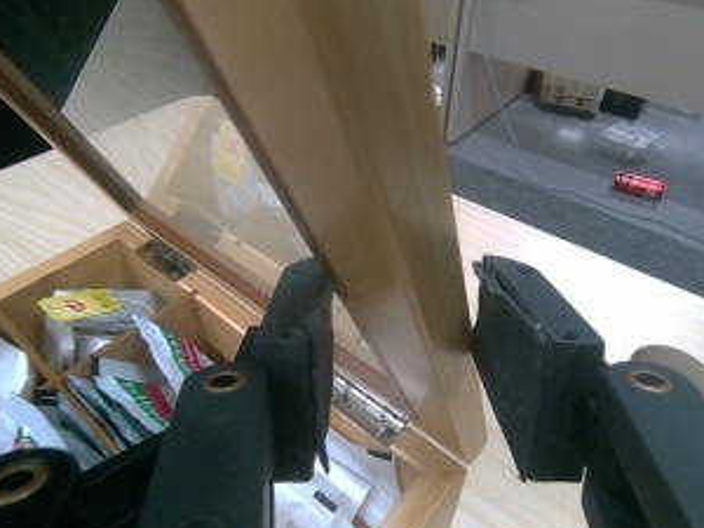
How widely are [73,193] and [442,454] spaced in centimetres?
39.6

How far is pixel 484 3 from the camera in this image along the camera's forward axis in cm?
144.1

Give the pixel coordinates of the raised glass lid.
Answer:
(355,165)

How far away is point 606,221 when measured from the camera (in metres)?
1.468

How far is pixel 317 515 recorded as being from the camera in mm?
184

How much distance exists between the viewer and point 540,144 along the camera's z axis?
70.42 inches

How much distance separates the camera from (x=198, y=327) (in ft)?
0.845

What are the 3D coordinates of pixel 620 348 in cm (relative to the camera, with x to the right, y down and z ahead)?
(16.9, 5.3, 31.7)

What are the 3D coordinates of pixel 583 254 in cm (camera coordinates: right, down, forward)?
(17.5, -0.7, 38.4)

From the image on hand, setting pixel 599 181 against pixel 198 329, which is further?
pixel 599 181

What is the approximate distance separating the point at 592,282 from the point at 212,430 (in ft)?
1.170

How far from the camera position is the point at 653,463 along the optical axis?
0.172ft

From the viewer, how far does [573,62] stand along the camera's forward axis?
1.393 metres

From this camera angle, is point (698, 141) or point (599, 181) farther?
point (698, 141)

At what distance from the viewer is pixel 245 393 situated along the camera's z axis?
6.5 centimetres

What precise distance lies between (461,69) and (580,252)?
135.4 cm

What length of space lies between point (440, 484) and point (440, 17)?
1614mm

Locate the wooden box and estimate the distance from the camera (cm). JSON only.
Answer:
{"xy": [425, 496], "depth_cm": 17.6}

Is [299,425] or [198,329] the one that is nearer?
[299,425]
